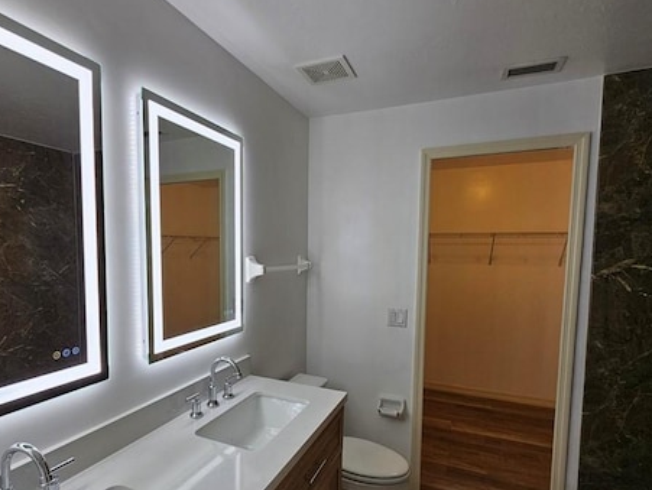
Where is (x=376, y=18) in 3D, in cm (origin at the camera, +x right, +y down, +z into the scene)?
(17, -84, 157)

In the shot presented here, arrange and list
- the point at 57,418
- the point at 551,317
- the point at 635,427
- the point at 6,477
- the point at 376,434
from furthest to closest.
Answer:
the point at 551,317
the point at 376,434
the point at 635,427
the point at 57,418
the point at 6,477

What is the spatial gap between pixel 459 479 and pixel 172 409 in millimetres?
2110

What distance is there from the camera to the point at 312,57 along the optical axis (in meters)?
1.84

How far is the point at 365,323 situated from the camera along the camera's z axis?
2508 mm

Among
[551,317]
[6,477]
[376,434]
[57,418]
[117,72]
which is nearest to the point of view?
[6,477]

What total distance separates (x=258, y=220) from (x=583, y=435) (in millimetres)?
2036

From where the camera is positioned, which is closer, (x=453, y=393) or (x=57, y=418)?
(x=57, y=418)

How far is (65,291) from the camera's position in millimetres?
1021

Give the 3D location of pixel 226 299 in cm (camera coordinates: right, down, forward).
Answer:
(-47, 26, 173)

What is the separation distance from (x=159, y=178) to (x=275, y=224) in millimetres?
880

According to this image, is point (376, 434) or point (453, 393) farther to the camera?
point (453, 393)

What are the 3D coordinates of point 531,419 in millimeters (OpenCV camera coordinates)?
(1770, 1551, 3450)

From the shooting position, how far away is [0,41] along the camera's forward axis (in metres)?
0.92

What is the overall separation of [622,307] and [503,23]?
57.3 inches

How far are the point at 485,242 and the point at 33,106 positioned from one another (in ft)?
12.5

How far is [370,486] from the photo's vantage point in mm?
1781

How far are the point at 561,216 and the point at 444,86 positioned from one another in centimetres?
224

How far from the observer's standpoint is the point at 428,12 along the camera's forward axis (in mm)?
1558

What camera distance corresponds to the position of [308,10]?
1507 mm

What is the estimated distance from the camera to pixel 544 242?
3.83 meters

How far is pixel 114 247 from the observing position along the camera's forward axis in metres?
1.17

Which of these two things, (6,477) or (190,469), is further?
(190,469)
